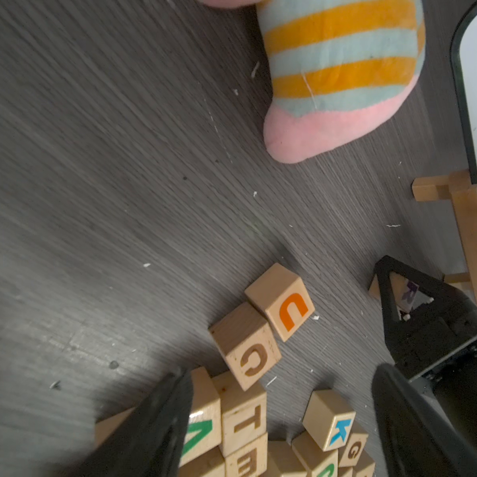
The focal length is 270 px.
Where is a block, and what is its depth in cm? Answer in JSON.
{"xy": [276, 292], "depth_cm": 16.1}
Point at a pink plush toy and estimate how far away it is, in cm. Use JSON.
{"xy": [343, 48], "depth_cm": 10.5}
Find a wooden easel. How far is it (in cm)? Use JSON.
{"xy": [451, 187], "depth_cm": 22.8}
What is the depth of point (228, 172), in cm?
15.6
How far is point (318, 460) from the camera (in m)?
0.22
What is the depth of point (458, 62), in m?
0.18
